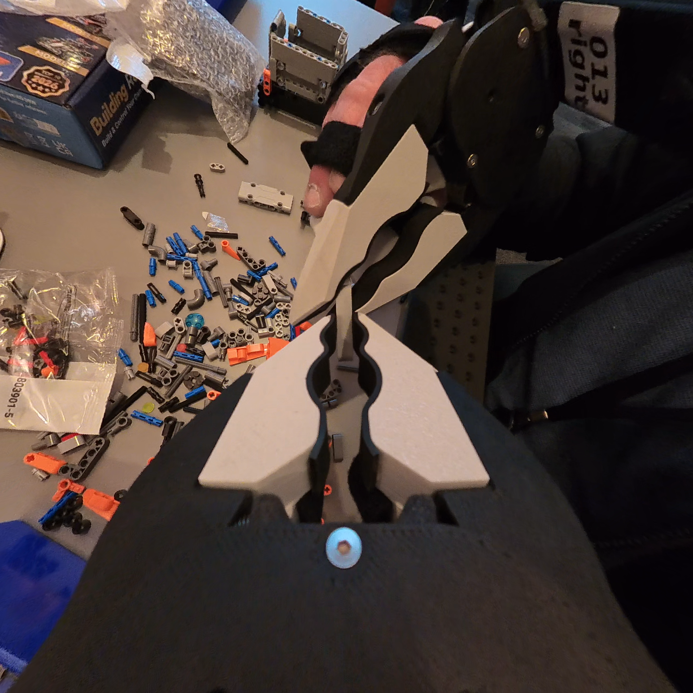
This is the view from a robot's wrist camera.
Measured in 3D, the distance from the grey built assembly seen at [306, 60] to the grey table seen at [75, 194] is 269 mm.
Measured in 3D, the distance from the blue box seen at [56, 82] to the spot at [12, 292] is 177 mm.
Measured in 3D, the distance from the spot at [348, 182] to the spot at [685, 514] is 272 mm.
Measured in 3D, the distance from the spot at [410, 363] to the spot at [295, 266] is 243 mm.
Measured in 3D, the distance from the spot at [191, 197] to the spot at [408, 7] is 2284 mm.
